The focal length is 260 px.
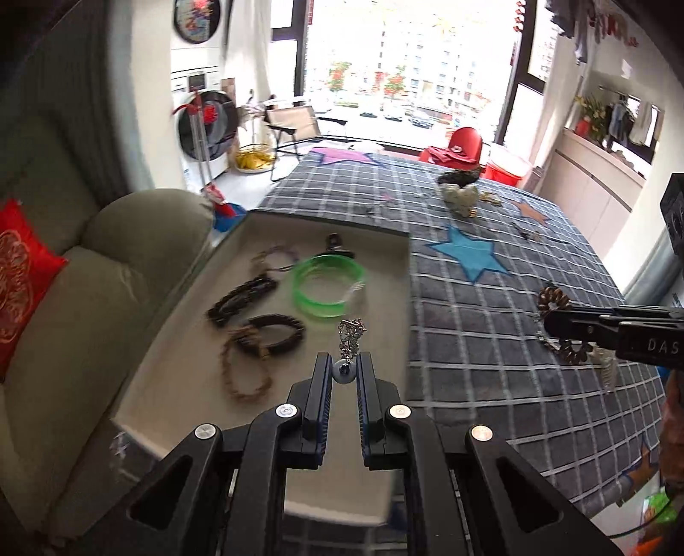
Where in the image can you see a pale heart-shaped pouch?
[460,199]

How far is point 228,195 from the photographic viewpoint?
5.074 feet

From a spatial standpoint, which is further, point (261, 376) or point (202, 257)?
point (202, 257)

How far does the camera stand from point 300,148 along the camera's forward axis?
4.943ft

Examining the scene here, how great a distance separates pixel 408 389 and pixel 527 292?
0.235 metres

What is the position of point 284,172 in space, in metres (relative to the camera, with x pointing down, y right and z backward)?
(-0.868, -0.439, -1.737)

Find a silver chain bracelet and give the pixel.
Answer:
(352,338)

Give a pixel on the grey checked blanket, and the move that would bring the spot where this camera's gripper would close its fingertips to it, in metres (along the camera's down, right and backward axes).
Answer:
(470, 342), offset (0.016, 0.128, -0.113)

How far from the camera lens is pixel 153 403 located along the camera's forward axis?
0.546ft

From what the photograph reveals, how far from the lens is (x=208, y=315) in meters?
0.231

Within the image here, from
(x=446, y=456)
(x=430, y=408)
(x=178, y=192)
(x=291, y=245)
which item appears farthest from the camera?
(x=178, y=192)

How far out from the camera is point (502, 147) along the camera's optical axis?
1639 millimetres

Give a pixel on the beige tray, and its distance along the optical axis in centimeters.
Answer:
[180,368], 19.5 centimeters

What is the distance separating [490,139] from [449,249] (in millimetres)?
2224

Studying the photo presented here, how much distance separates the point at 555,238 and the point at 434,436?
0.589 m

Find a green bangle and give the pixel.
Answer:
[327,285]

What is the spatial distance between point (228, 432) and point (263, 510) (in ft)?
0.117

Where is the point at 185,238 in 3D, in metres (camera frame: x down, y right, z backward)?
(-0.109, -0.323, -0.458)

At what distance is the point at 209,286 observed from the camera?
0.255m

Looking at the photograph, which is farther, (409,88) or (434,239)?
(409,88)

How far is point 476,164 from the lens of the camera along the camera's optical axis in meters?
1.550

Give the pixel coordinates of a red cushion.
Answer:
(22,274)

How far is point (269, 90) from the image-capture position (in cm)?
152.9
